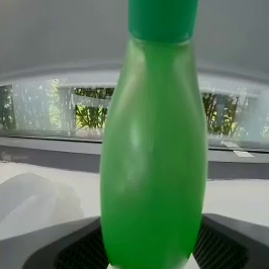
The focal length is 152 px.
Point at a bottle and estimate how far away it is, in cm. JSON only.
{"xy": [155, 177], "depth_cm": 6.3}
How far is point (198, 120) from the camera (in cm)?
7.0
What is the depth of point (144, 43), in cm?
6.8
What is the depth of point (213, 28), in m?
0.151
